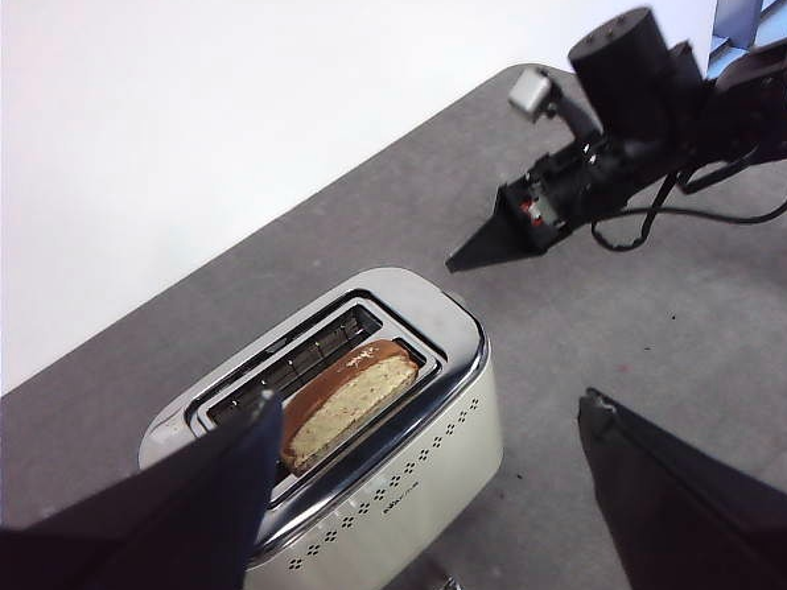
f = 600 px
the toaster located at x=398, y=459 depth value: 40.4 cm
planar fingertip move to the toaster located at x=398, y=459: 2.3 cm to the left, 17.7 cm down
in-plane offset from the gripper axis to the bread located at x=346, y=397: 5.6 cm to the left, 13.0 cm down
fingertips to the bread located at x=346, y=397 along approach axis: 22.5 cm
